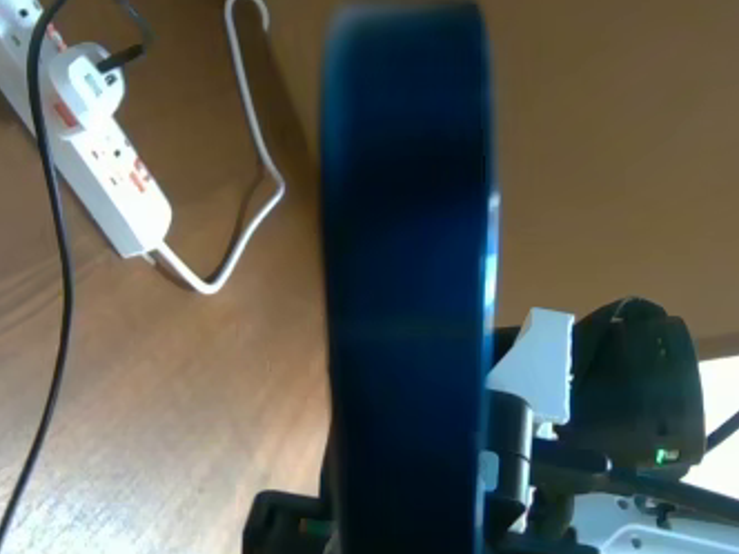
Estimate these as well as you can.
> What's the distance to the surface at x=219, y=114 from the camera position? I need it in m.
0.761 m
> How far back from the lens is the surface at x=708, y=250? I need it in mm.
840 mm
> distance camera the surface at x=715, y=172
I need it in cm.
81.2 cm
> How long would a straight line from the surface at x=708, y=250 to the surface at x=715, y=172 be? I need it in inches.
3.7 in
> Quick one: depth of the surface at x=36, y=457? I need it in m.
0.448 m
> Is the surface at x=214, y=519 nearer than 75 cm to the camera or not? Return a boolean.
True
